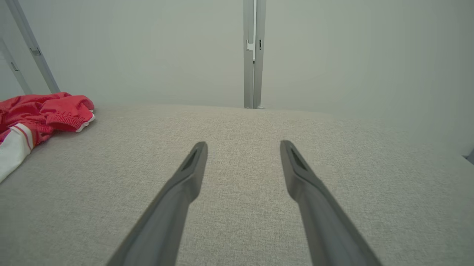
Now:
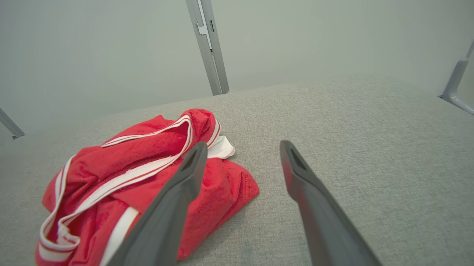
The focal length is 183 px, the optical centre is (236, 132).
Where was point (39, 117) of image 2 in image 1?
[82, 90]
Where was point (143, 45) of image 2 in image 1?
[194, 48]
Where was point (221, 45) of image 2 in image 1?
[264, 63]
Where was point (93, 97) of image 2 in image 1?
[136, 84]
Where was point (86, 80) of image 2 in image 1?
[135, 67]
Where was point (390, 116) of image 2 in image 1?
[419, 166]
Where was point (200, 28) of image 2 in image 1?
[249, 44]
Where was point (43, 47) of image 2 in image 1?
[105, 30]
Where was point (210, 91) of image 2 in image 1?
[243, 103]
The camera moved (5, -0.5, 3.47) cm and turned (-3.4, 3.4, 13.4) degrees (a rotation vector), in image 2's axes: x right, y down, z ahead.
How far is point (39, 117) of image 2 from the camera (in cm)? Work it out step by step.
In image 1: (82, 90)
Lens distortion: too large to triangulate
Depth ≈ 80.0 cm
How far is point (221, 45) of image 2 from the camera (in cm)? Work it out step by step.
In image 1: (264, 63)
Lens distortion: small
With the camera's turn undone = (264, 63) rotated by (3.4, -3.4, -13.4) degrees = (235, 47)
Shift in x = 235 - 221 = 14 px
Pixels from centre = 235 - 236 = -1 px
Depth = (focal length · move right - pixels from centre · move ahead) / shift = (183 · 5 - (-1) · 3.47) / 14 = (915 - (-3.47)) / 14 = 918.47 / 14 = 65.6 cm
